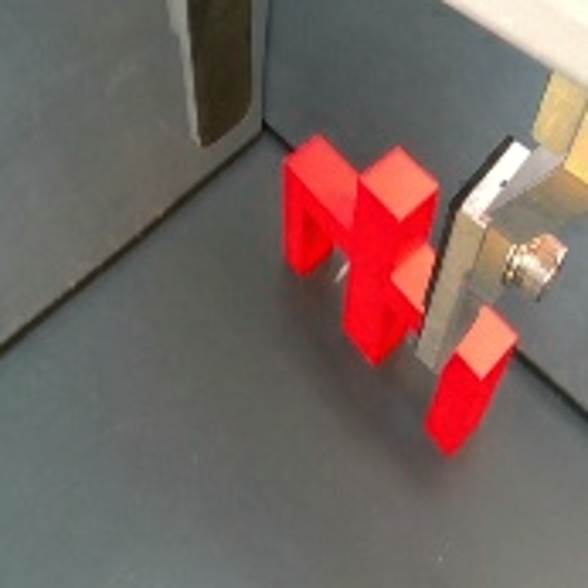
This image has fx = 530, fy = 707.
Question: How far off is the red branched block seen at x=375, y=263 from whoever took this picture?
Answer: around 29.7 centimetres

Question: I'd like the distance from the camera to the spot seen at x=100, y=528.
Answer: around 29.0 centimetres

Question: What's the camera depth reading for the spot at pixel x=15, y=11?
Answer: around 33.9 centimetres

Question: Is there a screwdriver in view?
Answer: No, there isn't.

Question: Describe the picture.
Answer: A metal gripper finger is next to a red, blocky object with several prongs, near the corner of a dark grey surface with grey walls.

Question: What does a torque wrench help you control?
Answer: How tightly a fastener is turned.

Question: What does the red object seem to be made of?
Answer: It seems to be made of plastic.

